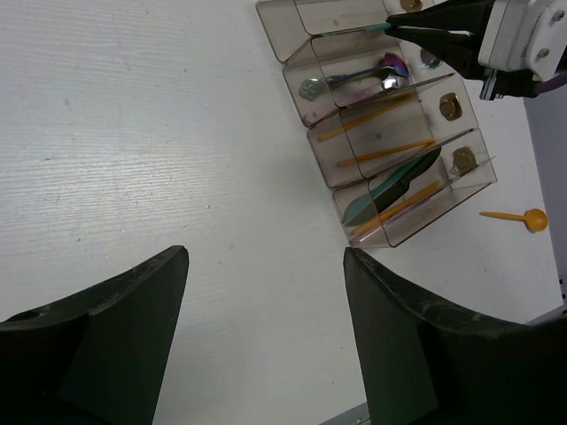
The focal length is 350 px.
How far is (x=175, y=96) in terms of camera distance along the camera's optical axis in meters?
0.336

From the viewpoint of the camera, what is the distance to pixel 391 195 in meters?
0.453

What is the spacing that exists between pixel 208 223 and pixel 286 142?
0.428ft

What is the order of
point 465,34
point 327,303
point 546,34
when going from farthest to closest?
point 327,303, point 465,34, point 546,34

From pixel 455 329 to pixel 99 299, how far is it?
0.266 ft

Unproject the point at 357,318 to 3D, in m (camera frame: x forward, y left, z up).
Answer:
(0.126, -0.029, -0.037)

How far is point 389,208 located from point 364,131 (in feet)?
0.345

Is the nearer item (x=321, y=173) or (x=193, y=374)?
(x=193, y=374)

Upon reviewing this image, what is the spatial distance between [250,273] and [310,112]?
0.188m

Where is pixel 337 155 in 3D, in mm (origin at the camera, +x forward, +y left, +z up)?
(377, -65, 66)

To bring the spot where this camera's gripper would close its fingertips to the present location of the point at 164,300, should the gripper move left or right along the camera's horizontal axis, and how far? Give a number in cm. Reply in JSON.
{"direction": "left", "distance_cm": 3.4}

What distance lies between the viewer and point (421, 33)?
0.315 m

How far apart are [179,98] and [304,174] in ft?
0.510

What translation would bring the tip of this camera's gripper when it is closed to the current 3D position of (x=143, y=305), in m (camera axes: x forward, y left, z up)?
(-0.046, 0.035, -0.010)

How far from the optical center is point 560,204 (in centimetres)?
69.4

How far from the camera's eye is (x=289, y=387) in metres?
0.356

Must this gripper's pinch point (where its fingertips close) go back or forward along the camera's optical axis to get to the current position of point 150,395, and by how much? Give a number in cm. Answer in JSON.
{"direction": "back", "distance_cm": 4.0}

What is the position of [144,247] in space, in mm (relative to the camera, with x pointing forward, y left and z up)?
(306, 116, -28)

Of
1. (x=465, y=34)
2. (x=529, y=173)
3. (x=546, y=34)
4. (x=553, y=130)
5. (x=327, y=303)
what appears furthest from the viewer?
(x=553, y=130)

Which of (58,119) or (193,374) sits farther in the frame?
(193,374)

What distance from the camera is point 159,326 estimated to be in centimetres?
11.7

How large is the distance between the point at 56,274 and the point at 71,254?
0.019 meters

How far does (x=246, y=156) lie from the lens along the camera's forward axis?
366 millimetres

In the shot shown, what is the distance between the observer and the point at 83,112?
0.968 ft

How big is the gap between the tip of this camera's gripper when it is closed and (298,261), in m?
0.235

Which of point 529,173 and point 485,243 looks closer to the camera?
point 485,243

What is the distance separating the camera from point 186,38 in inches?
13.74
